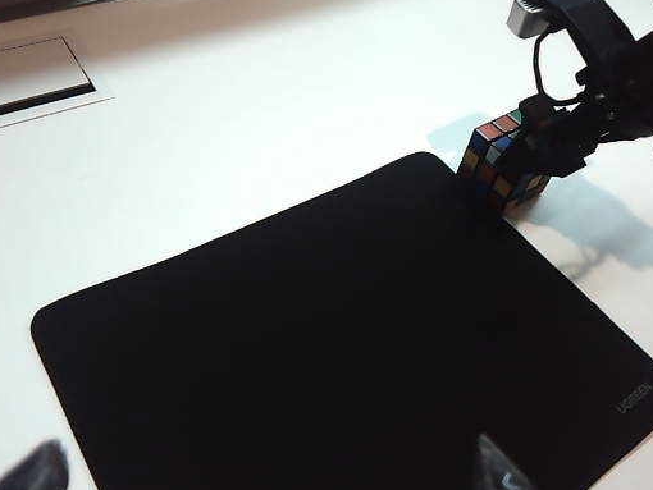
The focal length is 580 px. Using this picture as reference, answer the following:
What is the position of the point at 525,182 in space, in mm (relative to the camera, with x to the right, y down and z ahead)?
(166, -52, 484)

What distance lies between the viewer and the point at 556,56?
68.2 centimetres

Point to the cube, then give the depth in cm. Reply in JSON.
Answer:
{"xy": [502, 159], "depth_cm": 47.7}

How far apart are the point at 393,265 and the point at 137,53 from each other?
0.347m

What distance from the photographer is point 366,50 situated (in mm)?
642

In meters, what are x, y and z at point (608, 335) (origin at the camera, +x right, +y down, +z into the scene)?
(0.213, 0.069, 0.444)

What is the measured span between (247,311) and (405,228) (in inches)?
6.01

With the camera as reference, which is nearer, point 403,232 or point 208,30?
point 403,232

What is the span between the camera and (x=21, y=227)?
439 millimetres

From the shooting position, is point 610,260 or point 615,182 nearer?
point 610,260

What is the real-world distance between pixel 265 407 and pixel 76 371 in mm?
123

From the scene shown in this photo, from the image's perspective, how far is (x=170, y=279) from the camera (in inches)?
16.76

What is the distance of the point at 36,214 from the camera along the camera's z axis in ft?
1.470

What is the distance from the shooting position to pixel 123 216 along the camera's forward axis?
1.502 ft

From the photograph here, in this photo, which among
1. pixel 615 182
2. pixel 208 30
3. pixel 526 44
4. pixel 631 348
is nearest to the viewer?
pixel 631 348

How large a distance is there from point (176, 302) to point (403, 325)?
165 mm

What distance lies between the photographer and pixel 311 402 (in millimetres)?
382

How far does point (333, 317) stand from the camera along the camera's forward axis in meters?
0.423
